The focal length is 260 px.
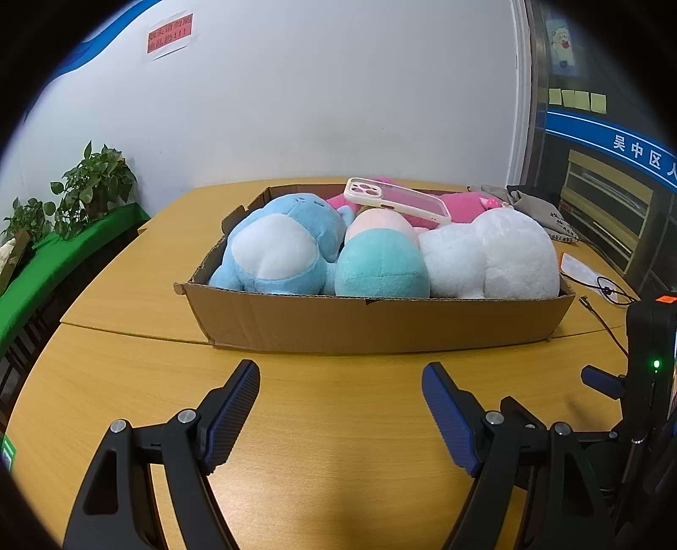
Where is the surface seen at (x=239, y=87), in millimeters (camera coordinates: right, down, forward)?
(-349, -713, 649)

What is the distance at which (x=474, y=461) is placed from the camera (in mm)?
60

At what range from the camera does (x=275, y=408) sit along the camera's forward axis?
0.215 metres

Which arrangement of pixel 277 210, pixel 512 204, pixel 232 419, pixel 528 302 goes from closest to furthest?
pixel 232 419 < pixel 528 302 < pixel 277 210 < pixel 512 204

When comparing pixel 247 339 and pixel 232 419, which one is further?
pixel 247 339

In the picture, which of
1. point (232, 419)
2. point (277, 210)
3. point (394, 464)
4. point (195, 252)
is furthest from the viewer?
point (195, 252)

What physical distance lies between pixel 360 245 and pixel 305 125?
29.83 inches

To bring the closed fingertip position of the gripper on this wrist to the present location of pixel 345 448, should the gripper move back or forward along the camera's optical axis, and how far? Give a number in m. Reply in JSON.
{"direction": "forward", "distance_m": 0.057}

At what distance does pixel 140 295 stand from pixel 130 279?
80 millimetres

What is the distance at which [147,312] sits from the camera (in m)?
0.305

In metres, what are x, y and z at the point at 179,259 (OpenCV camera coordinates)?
(-0.302, -0.060, 0.422)

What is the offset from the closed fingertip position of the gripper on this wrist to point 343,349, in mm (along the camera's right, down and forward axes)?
(4, 24, 126)

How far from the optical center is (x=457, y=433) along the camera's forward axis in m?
0.077

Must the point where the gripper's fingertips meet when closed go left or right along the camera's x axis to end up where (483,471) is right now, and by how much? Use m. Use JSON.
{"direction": "right", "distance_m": 0.041}

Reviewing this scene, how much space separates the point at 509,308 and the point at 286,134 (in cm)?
87.4

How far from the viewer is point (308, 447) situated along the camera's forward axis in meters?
0.188

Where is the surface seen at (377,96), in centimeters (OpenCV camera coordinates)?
(13.0, -66.4, 69.5)

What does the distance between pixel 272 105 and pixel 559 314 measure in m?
0.964

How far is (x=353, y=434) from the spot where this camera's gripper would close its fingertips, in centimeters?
11.1

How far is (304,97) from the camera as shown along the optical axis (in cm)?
69.5

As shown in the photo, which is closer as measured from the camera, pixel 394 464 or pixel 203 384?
pixel 394 464

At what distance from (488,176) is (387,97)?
20.09 inches

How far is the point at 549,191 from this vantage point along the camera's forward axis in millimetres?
739

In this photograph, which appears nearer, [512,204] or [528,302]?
[528,302]

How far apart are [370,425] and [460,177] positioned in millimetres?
978

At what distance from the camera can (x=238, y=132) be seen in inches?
29.88

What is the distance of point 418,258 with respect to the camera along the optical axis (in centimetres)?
23.6
